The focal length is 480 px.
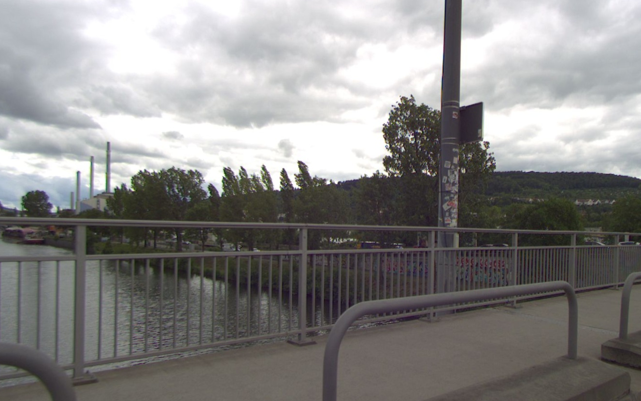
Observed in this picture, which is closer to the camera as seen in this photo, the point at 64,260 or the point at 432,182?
the point at 64,260

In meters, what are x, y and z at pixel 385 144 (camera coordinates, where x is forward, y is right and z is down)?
(69.89, 9.61, -7.82)

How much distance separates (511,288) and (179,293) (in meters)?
5.72

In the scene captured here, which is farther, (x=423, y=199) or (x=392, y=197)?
(x=392, y=197)

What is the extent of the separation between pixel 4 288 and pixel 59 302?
39cm

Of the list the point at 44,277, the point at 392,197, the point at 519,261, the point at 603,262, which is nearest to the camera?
the point at 44,277

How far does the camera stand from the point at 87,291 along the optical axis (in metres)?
4.16

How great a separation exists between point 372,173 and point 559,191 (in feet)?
92.0

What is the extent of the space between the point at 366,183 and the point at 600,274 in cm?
6286

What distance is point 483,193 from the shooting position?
64.6 meters

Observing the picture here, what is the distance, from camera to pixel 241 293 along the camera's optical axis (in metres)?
4.93

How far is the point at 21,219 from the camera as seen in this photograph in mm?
3885

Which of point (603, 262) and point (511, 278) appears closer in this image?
point (511, 278)

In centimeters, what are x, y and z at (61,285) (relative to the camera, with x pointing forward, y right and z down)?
(413, -215, 68)

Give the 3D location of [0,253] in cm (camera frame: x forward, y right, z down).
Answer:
(382, -242, 39)

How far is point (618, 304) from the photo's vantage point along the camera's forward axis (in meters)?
8.21

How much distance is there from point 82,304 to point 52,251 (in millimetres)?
480

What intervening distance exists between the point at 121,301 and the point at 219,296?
925mm

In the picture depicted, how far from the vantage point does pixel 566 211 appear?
5054 centimetres

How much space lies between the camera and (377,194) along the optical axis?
77.1m

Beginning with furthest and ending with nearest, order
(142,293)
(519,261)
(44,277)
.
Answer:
(519,261), (142,293), (44,277)

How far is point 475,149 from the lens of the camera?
67038 mm

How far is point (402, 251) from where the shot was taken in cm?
646
